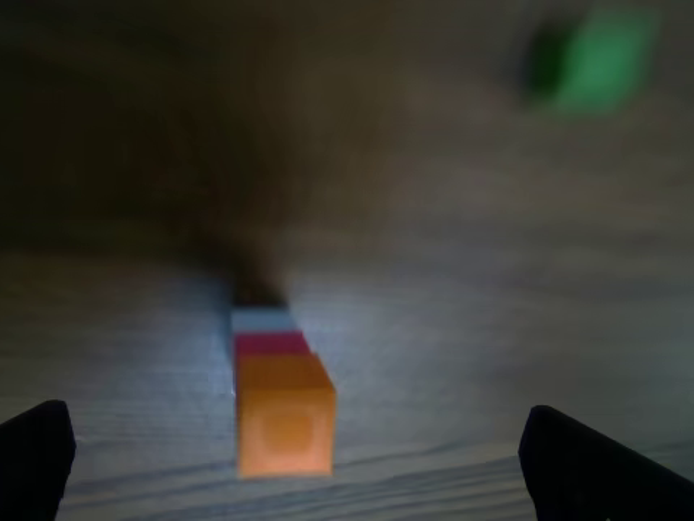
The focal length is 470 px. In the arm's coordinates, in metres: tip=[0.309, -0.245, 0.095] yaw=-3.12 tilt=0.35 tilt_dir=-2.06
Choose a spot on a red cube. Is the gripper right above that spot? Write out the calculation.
Red cube: pixel (271, 345)
Spot straight below the gripper: (256, 313)
Offset right in the picture ~ 0.004 m
Offset up in the picture ~ -0.005 m
Picture right, in the arm's axes = (cos(yaw), sin(yaw)) = (cos(-3.12), sin(-3.12)) = (-1.000, -0.022)
Picture up, in the arm's axes = (-sin(yaw), cos(yaw)) = (0.022, -1.000)
Move = offset right * picture right + offset up * picture up = 0.004 * (-1.000, -0.022) + (-0.005) * (0.022, -1.000) = (-0.004, 0.005) m
Target = tip + move = (0.309, -0.245) + (-0.004, 0.005) = (0.305, -0.240) m
Length of the move = sqrt((-0.004)**2 + 0.005**2) = 0.006 m
Lined up (within 0.02 m)? 0.006 < 0.02, so yes
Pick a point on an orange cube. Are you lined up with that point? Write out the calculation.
Orange cube: pixel (282, 417)
Spot straight below the gripper: (256, 313)
Offset right in the picture ~ 0.003 m
Offset up in the picture ~ -0.013 m
Picture right, in the arm's axes = (cos(yaw), sin(yaw)) = (cos(-3.12), sin(-3.12)) = (-1.000, -0.022)
Picture up, in the arm's axes = (-sin(yaw), cos(yaw)) = (0.022, -1.000)
Move = offset right * picture right + offset up * picture up = 0.003 * (-1.000, -0.022) + (-0.013) * (0.022, -1.000) = (-0.003, 0.013) m
Target = tip + move = (0.309, -0.245) + (-0.003, 0.013) = (0.306, -0.232) m
Length of the move = sqrt((-0.003)**2 + 0.013**2) = 0.013 m
Lined up (within 0.02 m)? 0.013 < 0.02, so yes
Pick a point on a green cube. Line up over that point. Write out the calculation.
Green cube: pixel (590, 58)
Spot straight below the gripper: (256, 313)
Offset right in the picture ~ 0.126 m
Offset up in the picture ~ 0.103 m
Picture right, in the arm's axes = (cos(yaw), sin(yaw)) = (cos(-3.12), sin(-3.12)) = (-1.000, -0.022)
Picture up, in the arm's axes = (-sin(yaw), cos(yaw)) = (0.022, -1.000)
Move = offset right * picture right + offset up * picture up = 0.126 * (-1.000, -0.022) + 0.103 * (0.022, -1.000) = (-0.124, -0.106) m
Target = tip + move = (0.309, -0.245) + (-0.124, -0.106) = (0.185, -0.351) m
Length of the move = sqrt((-0.124)**2 + (-0.106)**2) = 0.163 m
Already lined up (within 0.02 m)? 0.163 >= 0.02, so no
